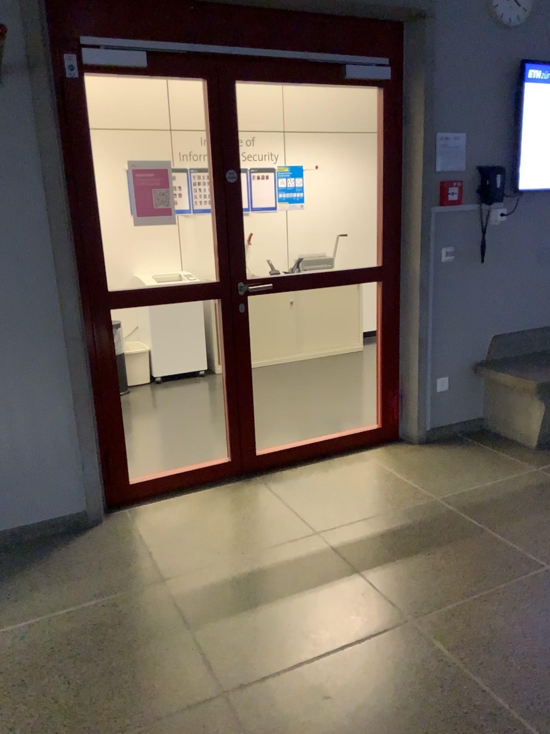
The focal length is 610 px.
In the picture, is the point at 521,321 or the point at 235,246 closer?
the point at 235,246

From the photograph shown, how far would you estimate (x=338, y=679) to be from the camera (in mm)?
1915

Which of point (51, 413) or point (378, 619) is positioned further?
point (51, 413)

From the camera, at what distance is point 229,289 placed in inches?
125

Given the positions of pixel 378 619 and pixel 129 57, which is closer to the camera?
pixel 378 619

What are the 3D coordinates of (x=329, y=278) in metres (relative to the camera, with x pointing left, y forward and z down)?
(-0.32, 3.53, -0.47)

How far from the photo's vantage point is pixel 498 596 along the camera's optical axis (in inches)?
89.9

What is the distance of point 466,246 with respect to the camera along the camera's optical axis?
365cm

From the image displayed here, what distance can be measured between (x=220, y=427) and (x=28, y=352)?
1761mm

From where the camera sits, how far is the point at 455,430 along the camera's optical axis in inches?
153

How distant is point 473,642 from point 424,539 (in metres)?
0.66

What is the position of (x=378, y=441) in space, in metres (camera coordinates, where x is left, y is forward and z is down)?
(-0.65, 3.77, 0.51)

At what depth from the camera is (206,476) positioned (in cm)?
333

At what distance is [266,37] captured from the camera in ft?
9.78

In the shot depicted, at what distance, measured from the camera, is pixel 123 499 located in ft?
10.2

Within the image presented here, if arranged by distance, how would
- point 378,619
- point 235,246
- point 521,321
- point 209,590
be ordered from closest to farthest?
point 378,619 < point 209,590 < point 235,246 < point 521,321

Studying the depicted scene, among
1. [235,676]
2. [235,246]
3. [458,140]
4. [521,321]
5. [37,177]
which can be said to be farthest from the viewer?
[521,321]

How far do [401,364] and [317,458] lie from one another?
2.50 ft

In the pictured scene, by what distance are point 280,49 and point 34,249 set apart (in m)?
1.55

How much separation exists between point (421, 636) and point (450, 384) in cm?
200

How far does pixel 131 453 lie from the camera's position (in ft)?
12.3

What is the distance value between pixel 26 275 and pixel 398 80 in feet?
7.25

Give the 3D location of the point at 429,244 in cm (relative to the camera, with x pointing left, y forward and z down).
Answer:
(-91, 354, -67)
